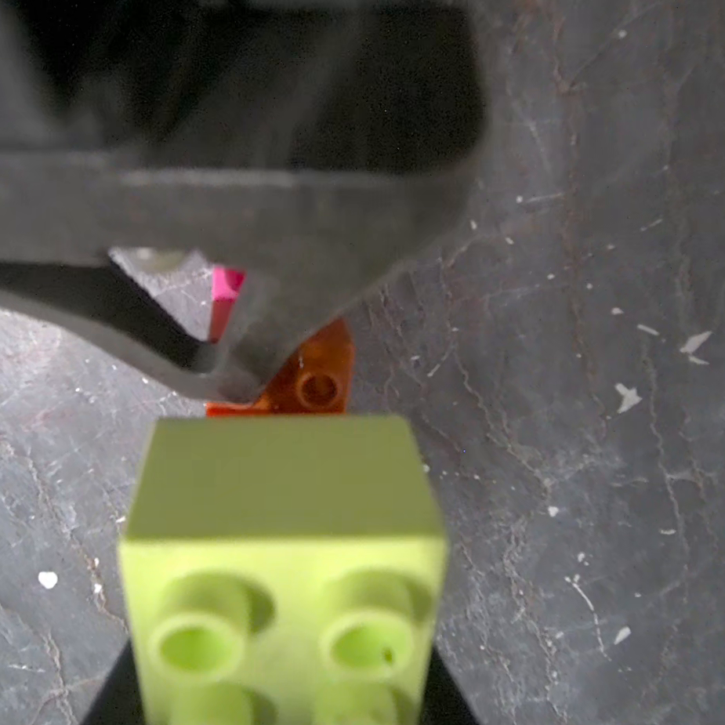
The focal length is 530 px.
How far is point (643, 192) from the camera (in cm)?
14.3
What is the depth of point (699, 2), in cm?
12.5
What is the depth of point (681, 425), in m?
0.174
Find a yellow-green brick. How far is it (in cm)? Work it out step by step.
Location: (282, 549)
Edges: (126, 594), (440, 594)
Span in pixels = 440 - 126 = 314 px
True span ~ 3.5 cm
Depth = focal length * true span / span in pixels = 530 * 3.5 / 314 = 5.9 cm
